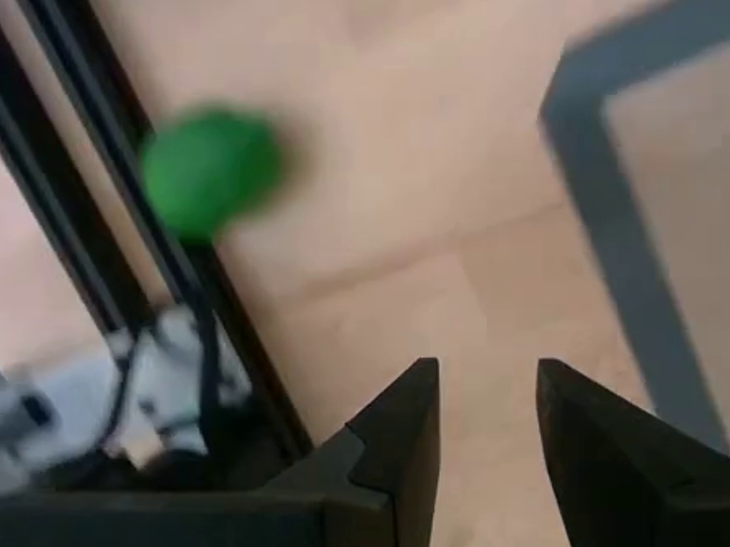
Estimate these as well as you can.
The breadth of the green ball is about 5.9 cm.
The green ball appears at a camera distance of 21.4 cm.
